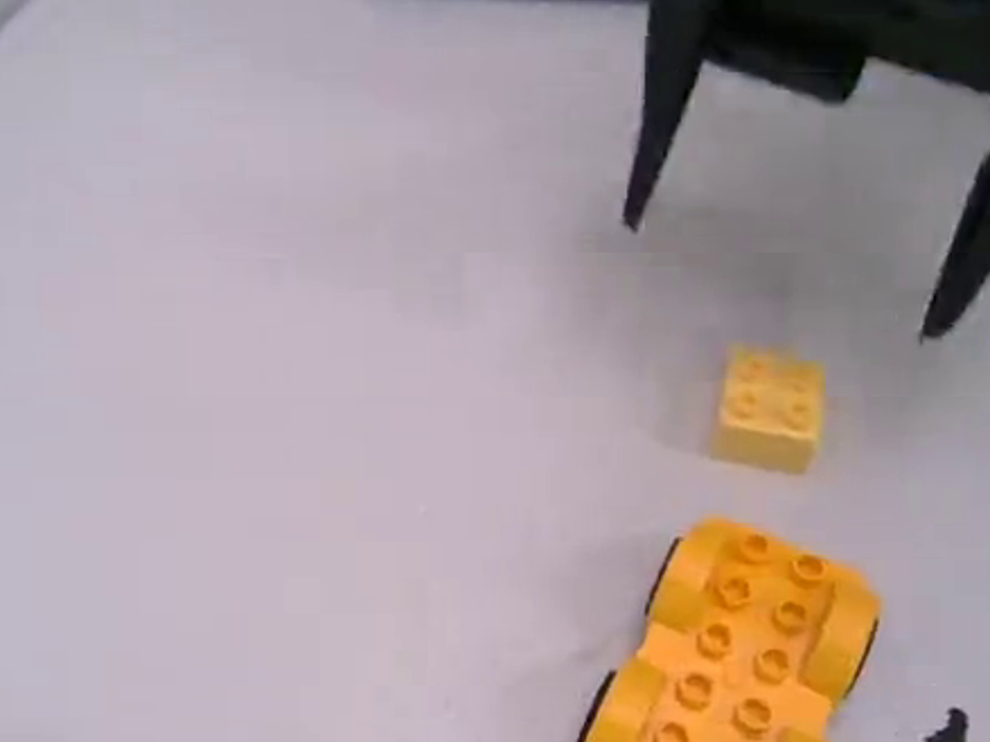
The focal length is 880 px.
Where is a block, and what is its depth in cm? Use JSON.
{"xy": [772, 411], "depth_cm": 28.8}
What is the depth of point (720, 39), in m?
0.279
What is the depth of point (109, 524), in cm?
29.9
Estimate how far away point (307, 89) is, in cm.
44.7
